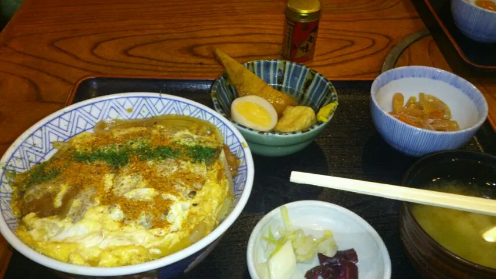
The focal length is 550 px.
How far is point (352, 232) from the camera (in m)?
0.462
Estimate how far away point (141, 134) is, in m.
0.479
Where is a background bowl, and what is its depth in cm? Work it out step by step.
Position in the image: (289, 85)
Endpoints: (216, 110), (336, 97)
Apparent span = sqrt((336 - 216)^2 + (110 - 97)^2) = 121 px
Actual span: about 12.3 cm
Depth = focal length * actual span / apparent span = 550 * 12.3 / 121 = 55.9 cm
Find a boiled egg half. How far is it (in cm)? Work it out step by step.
Position in the image: (254, 113)
Endpoints: (231, 104), (277, 121)
Apparent span = sqrt((277 - 231)^2 + (121 - 104)^2) = 49 px
Actual span: about 4.8 cm
Depth = focal length * actual span / apparent span = 550 * 4.8 / 49 = 53.9 cm
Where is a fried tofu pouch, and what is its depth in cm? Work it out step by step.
Position in the image: (253, 83)
Endpoints: (214, 52), (294, 105)
Apparent span = sqrt((294 - 214)^2 + (105 - 52)^2) = 96 px
Actual span: about 9.8 cm
Depth = focal length * actual span / apparent span = 550 * 9.8 / 96 = 56.1 cm
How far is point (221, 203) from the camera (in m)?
0.440
